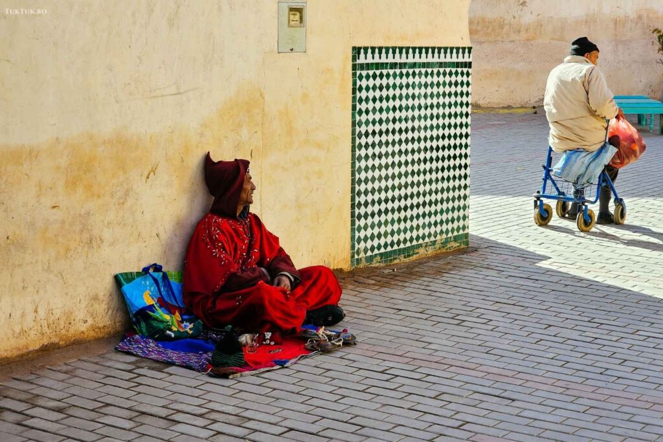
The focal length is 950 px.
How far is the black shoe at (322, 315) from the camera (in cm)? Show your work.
Opposite edges: (305, 315), (345, 315)
True span across the line of sight: about 25.8 cm
Apparent span = 345 - 305 = 40 px
Distance from the camera = focal length * true span / apparent span = 950 * 25.8 / 40 = 612.8 cm
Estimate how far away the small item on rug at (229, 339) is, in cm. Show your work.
Opposite edges: (231, 327), (231, 354)
True span across the line of sight: about 15.3 cm
Apparent span = 354 - 327 = 27 px
Distance from the camera = focal length * true span / apparent span = 950 * 15.3 / 27 = 538.3 cm
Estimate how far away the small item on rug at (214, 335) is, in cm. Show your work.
Opposite edges: (202, 331), (226, 334)
True span across the line of sight: about 15.0 cm
Apparent span = sqrt((226 - 202)^2 + (334 - 331)^2) = 24 px
Distance from the camera = focal length * true span / apparent span = 950 * 15.0 / 24 = 593.8 cm
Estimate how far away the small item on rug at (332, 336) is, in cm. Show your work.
Opposite edges: (300, 333), (356, 337)
True span across the line of sight: about 35.0 cm
Apparent span = sqrt((356 - 300)^2 + (337 - 333)^2) = 56 px
Distance from the camera = focal length * true span / apparent span = 950 * 35.0 / 56 = 593.8 cm
